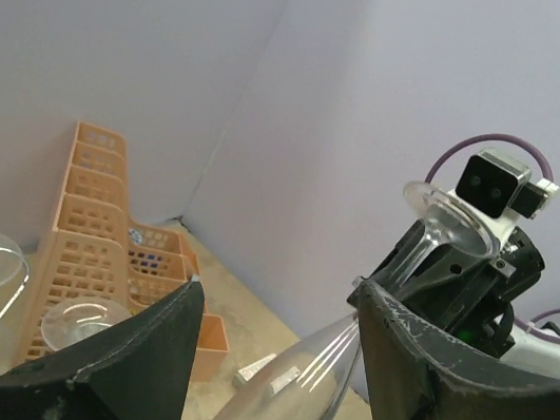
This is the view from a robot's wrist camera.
How far away from the viewer does the spot at pixel x=116, y=11 sit?
a: 67.1cm
b: 39.3cm
a
Find the depth of the spot at pixel x=101, y=382.
a: 7.1cm
b: 11.2cm
a
depth from camera for the spot at pixel x=512, y=330
a: 75.6cm
b: 43.3cm
b
